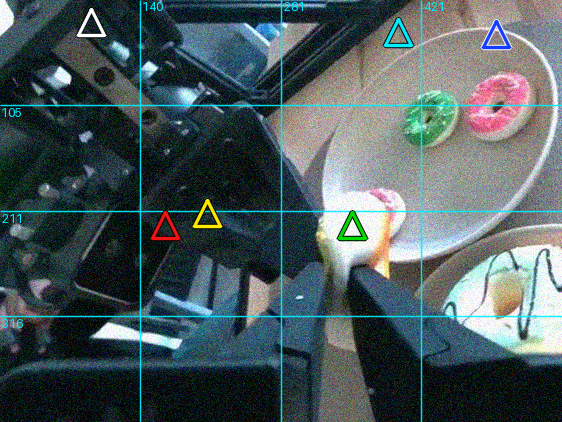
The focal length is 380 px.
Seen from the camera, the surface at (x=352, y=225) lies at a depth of 115 mm.
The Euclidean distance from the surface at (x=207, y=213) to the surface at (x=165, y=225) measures 17 mm.
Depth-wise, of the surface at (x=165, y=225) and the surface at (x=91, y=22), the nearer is the surface at (x=91, y=22).
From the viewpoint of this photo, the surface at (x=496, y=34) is 285 mm away.
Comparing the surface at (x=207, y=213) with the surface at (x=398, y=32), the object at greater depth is the surface at (x=398, y=32).
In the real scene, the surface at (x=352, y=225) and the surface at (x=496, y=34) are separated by 266 mm, point to point.
